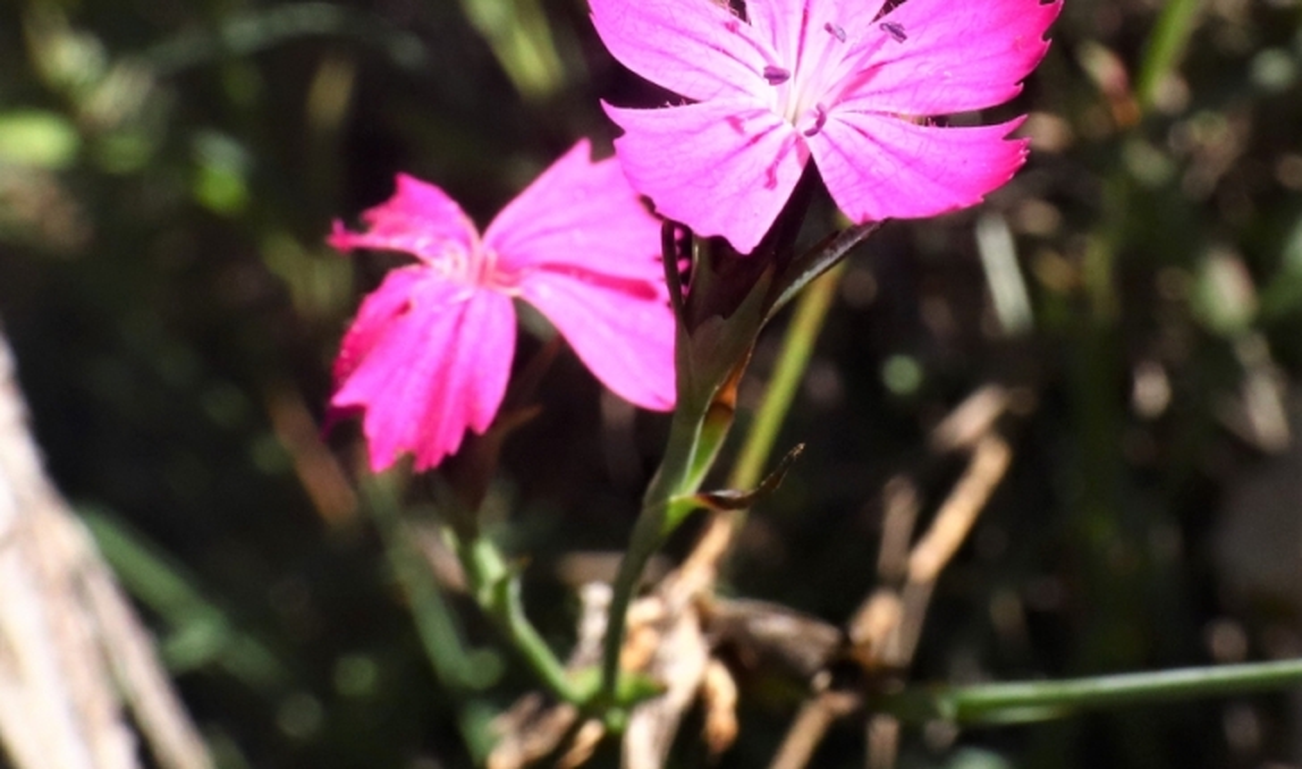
What's the range from the camera to the green stem at 651,532? (Unit: centimeters) Round it. Return JSON.
=> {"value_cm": 13}
What's the range from the camera to the pink flower at 469,306? (Unit: centimeters) Round it. Return JSON.
=> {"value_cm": 13}
What's the range from the camera to the spot at 725,33? (Unit: centimeters) Round it. Return JSON.
=> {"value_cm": 12}
What's the range from the camera to the spot at 696,392? (Unit: centimeters) Round it. Return JSON.
=> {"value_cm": 12}
What's the range from the camera to the flower petal at 911,165? (Unit: centimeters) Round it. Return JSON.
=> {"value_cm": 11}
